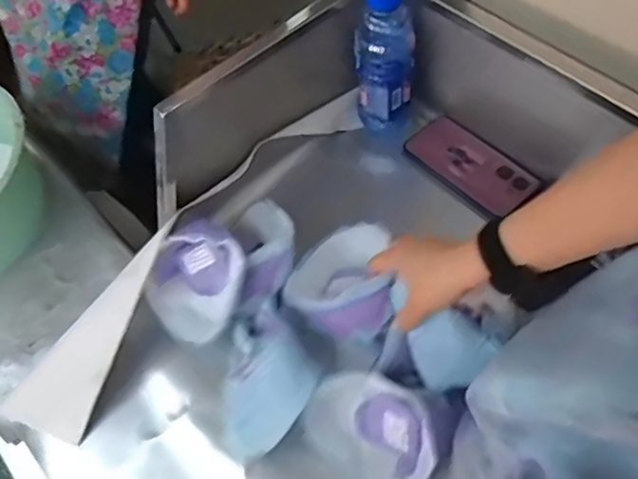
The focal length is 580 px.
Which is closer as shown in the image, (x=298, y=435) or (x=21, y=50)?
(x=298, y=435)

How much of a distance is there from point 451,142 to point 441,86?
7.1 cm

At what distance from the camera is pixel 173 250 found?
0.657 metres

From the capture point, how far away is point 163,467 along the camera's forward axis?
61.6cm

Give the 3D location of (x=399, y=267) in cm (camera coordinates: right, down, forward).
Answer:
(7.2, 2.5, 52.6)

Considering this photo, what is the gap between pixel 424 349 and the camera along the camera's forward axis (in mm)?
539

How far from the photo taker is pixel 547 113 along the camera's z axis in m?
0.617

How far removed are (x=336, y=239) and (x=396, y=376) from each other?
170 millimetres

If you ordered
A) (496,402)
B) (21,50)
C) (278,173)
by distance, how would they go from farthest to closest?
(21,50)
(278,173)
(496,402)

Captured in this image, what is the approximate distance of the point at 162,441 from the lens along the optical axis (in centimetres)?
62.4

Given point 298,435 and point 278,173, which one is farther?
point 278,173

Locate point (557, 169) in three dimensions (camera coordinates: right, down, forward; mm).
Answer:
(275, -80, 673)

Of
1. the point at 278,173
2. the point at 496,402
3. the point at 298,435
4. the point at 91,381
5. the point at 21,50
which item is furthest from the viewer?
the point at 21,50

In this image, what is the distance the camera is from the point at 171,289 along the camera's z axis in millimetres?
654

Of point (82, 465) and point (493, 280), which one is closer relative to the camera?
point (493, 280)

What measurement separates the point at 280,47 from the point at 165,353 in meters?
0.419

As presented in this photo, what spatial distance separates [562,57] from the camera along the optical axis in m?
0.571

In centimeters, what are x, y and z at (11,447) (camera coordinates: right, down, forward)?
(-33.1, 22.3, 62.9)

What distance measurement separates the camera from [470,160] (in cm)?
73.6

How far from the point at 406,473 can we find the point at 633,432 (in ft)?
0.781

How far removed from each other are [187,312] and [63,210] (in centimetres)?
29.2

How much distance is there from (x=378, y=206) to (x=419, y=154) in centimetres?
9.6

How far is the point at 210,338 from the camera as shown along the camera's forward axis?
25.01 inches
